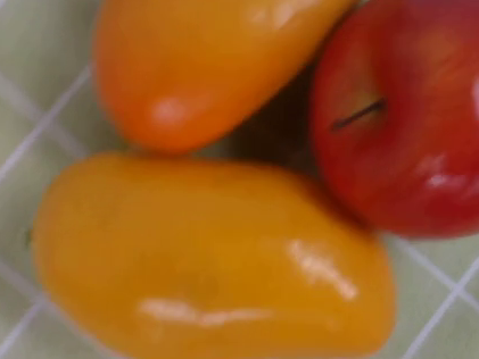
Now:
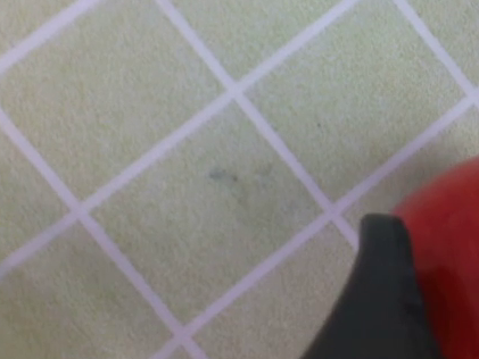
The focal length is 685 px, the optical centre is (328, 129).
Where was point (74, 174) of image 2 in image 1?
out of view
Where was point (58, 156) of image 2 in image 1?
out of view
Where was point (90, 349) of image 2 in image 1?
out of view
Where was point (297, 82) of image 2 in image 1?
out of view
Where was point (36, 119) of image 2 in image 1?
out of view
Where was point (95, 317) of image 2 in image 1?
out of view
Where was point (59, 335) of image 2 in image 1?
out of view
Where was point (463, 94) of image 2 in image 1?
out of view
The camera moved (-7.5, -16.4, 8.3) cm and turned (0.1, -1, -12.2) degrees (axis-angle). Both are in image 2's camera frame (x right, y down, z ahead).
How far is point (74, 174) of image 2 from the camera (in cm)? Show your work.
Same point in image 1: out of view, so can't triangulate
Estimated depth ≈ 17.8 cm
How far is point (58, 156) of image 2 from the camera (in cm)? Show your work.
Same point in image 1: out of view, so can't triangulate
Estimated depth ≈ 17.8 cm
